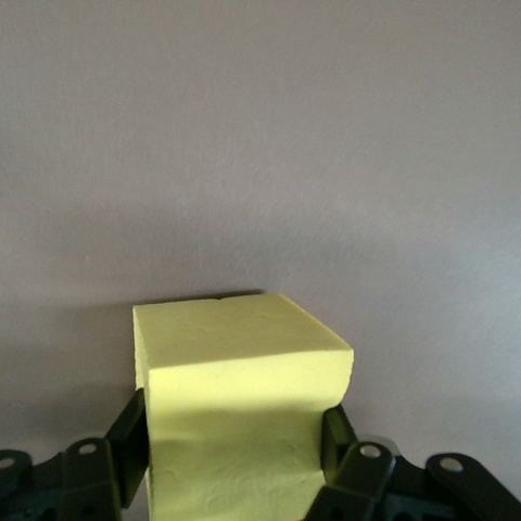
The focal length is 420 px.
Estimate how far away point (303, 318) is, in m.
0.154
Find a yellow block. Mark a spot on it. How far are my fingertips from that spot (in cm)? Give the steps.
Where the fingertips would meet: at (236, 424), depth ≈ 16.4 cm
Yellow block: at (241, 375), depth ≈ 12.0 cm
Ahead = object depth - fingertip depth = 12.0 - 16.4 = -4.4 cm
Right of the fingertips ≈ 0.4 cm
Down from the fingertips ≈ -3.1 cm
Distance = √(ahead² + right² + down²) = √((-4.4)² + 0.4² + (-3.1)²) = 5.4 cm
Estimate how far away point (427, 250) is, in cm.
22.3
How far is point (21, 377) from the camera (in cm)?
15.5
